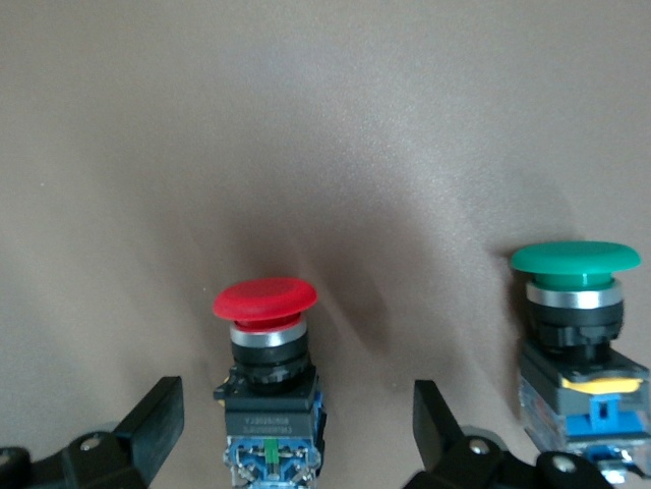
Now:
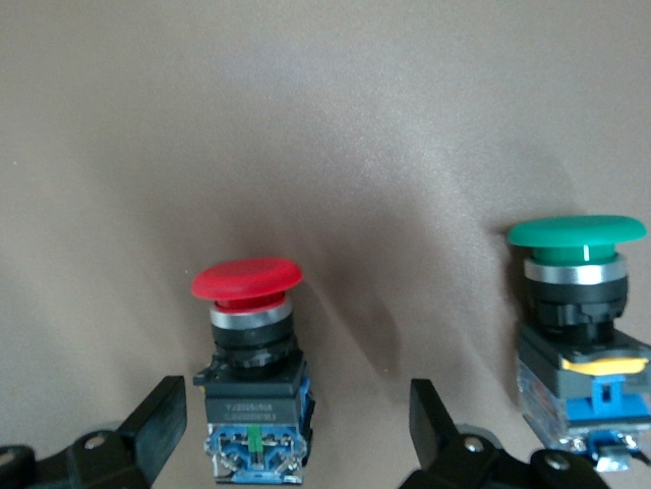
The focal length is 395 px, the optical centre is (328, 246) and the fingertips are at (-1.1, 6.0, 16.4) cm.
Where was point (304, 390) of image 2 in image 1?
[317, 404]
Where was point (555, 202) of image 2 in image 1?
[556, 227]
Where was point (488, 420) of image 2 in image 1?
[491, 428]
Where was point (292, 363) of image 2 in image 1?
[307, 378]
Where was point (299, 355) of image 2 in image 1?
[313, 370]
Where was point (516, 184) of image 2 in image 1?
[519, 210]
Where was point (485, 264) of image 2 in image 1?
[489, 285]
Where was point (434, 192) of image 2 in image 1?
[442, 216]
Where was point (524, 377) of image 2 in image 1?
[526, 393]
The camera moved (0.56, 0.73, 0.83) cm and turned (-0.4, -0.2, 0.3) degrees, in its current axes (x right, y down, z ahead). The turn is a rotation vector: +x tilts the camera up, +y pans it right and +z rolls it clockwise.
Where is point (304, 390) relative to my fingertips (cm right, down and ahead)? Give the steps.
Match in image 1: (317, 404)
Lens distortion: small
Without the rotation = (317, 404) rotated by (0.4, 0.2, -0.3) degrees = (319, 401)
Shift in x = 319 - 304 = 15 px
Pixels from centre = 319 - 328 = -9 px
Depth = (focal length * move right - pixels from centre * move ahead) / shift = (395 * 0.56 - (-9) * 0.83) / 15 = (221.2 - (-7.47)) / 15 = 228.67 / 15 = 15.2 cm
Right of the camera = (x - centre x) * depth / focal length = (304 - 328) * 15.2 / 395 = -0.9 cm
Down from the camera = (y - centre y) * depth / focal length = (390 - 246) * 15.2 / 395 = 5.5 cm
Offset = (right, down, depth) - fingertips = (-0.9, 5.5, 15.2) - (-1.1, 6.0, 16.4) = (0.2, -0.5, -1.2) cm
Is that point where the fingertips would close? yes
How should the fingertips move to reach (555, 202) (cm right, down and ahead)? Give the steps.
Match in image 1: (556, 227)
Lens distortion: small
Without the rotation = (556, 227) rotated by (0.4, 0.2, -0.3) degrees = (558, 223)
Shift in y = 223 - 202 = 21 px
Pixels from centre = 223 - 246 = -23 px
Depth = (focal length * move down - pixels from centre * move ahead) / shift = (395 * 0.73 - (-23) * 0.83) / 21 = (288.35 - (-19.09)) / 21 = 307.44 / 21 = 14.6 cm
Right of the camera = (x - centre x) * depth / focal length = (555 - 328) * 14.6 / 395 = 8.4 cm
Down from the camera = (y - centre y) * depth / focal length = (202 - 246) * 14.6 / 395 = -1.6 cm
Offset = (right, down, depth) - fingertips = (8.4, -1.6, 14.6) - (-1.1, 6.0, 16.4) = (9.5, -7.6, -1.8) cm
Is that point where the fingertips would close? no
